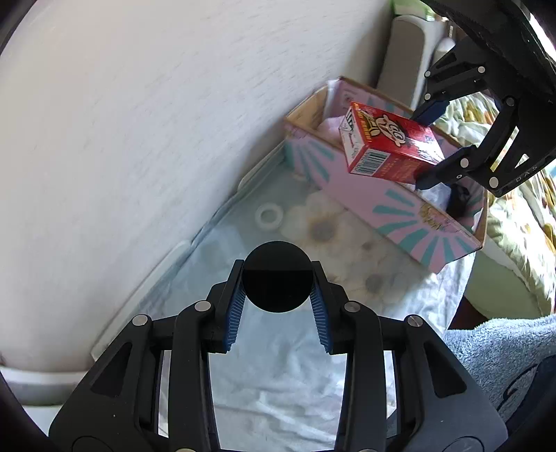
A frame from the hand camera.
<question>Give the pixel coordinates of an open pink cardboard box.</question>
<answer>(x=399, y=205)</answer>
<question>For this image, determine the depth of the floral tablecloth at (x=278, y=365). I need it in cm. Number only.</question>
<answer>24.4</answer>
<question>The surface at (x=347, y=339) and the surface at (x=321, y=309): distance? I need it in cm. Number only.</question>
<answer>2.1</answer>
